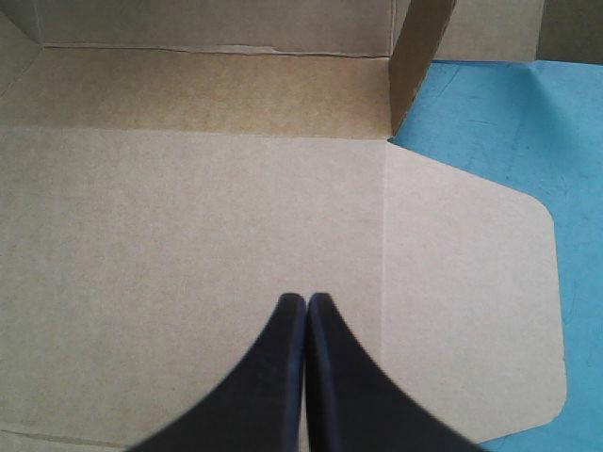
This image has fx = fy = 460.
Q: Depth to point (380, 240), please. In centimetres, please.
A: 28.7 centimetres.
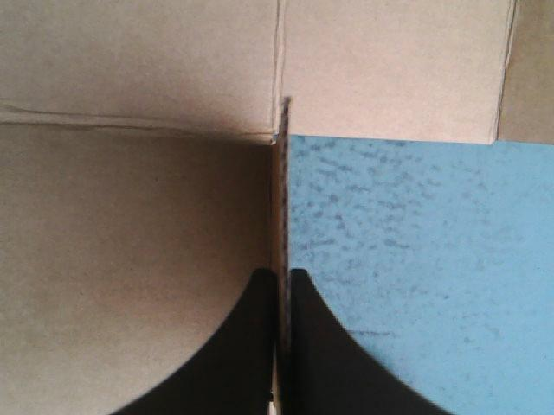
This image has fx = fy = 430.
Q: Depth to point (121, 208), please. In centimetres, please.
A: 16.3 centimetres.
